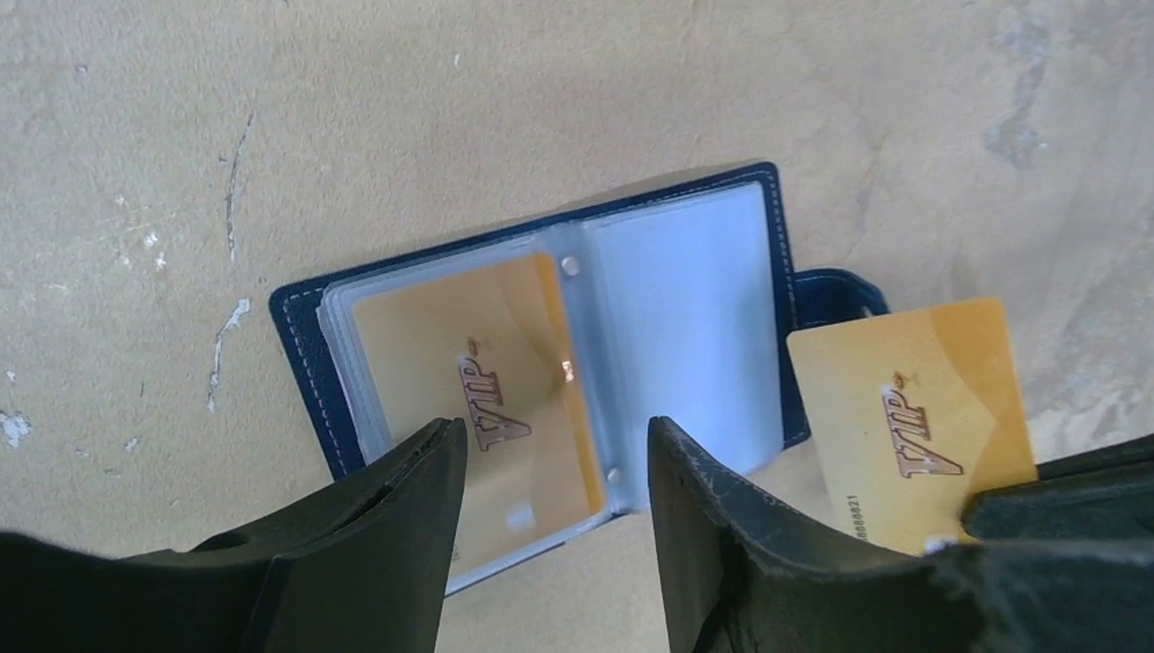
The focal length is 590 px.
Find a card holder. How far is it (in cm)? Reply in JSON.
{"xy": [587, 320], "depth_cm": 17.3}
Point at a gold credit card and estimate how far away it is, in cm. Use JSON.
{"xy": [907, 380], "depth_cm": 15.9}
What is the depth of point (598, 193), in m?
0.177
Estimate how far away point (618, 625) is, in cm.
21.0
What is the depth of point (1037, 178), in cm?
24.7
